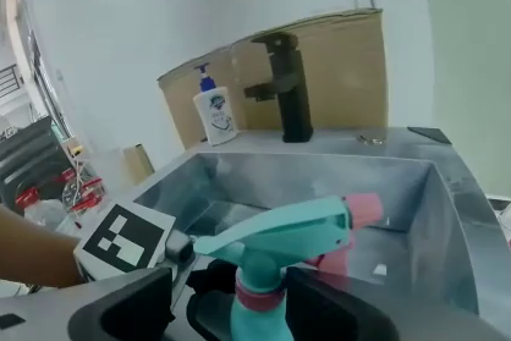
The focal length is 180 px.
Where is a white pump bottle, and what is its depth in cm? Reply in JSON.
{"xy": [214, 111], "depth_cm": 37.7}
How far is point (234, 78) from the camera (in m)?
0.415
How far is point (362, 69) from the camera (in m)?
0.256
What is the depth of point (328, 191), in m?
0.281
